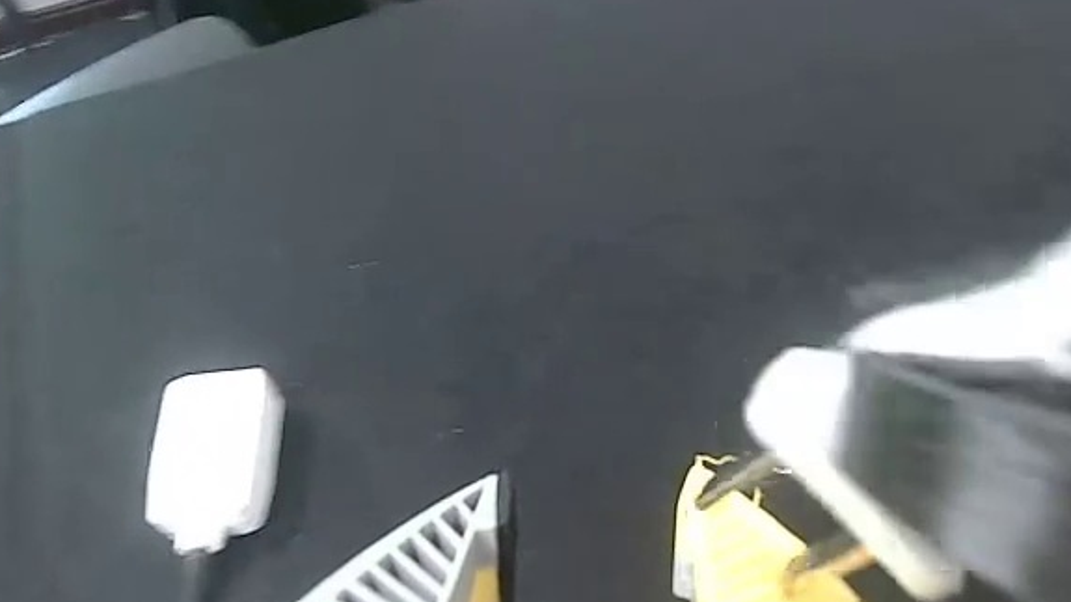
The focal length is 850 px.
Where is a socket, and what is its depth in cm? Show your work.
Pixel: (215, 453)
Endpoints: (203, 551), (224, 369)
Apparent span = sqrt((224 - 203)^2 + (551 - 369)^2) = 183 px
Physical span: about 5.9 cm
Depth = focal length * physical span / apparent span = 850 * 5.9 / 183 = 27.4 cm
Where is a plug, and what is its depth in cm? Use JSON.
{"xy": [822, 453], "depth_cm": 9.1}
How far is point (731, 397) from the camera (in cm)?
28.5
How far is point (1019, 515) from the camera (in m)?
0.069
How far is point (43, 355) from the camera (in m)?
0.319
